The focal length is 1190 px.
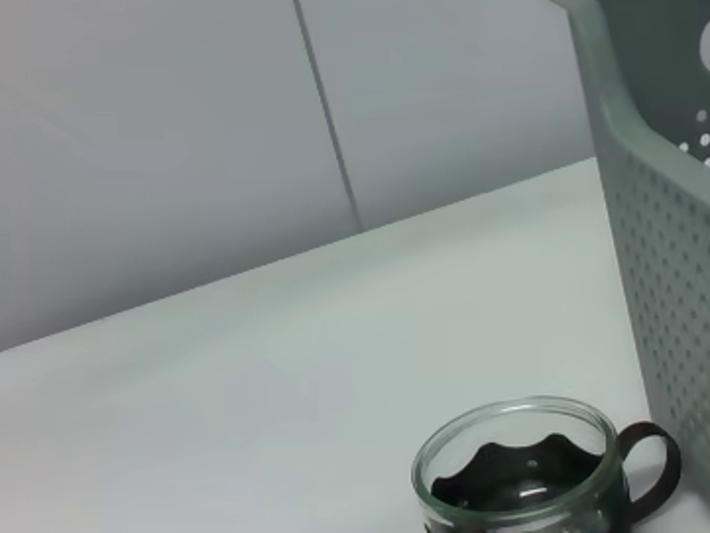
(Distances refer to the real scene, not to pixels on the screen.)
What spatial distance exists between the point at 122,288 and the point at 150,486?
0.236 m

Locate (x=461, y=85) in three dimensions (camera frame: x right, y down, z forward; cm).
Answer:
(6.8, -11.5, 76.3)

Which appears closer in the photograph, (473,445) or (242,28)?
(473,445)

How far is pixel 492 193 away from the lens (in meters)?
0.777

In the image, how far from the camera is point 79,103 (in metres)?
0.719

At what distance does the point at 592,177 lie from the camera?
0.758 m

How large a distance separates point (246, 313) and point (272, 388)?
9.9 centimetres

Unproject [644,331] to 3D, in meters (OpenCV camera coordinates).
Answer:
(0.109, 0.024, 0.447)

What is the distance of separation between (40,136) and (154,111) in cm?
7.0

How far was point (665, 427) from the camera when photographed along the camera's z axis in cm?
46.3

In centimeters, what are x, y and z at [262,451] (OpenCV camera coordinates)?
(-4.4, 8.8, 56.5)

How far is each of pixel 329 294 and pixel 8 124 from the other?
0.709ft

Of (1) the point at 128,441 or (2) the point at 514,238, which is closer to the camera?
(1) the point at 128,441

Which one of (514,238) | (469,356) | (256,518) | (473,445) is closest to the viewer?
(473,445)

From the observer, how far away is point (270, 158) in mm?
757

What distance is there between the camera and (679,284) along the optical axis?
0.384 meters

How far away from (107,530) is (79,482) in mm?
51

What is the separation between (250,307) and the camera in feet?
2.348

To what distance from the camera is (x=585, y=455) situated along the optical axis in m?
0.450

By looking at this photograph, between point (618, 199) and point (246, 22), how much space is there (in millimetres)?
356

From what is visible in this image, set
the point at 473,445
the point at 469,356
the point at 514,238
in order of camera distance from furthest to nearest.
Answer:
the point at 514,238 > the point at 469,356 > the point at 473,445

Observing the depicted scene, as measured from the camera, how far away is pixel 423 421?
55.2 cm

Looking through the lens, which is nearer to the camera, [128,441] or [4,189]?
[128,441]
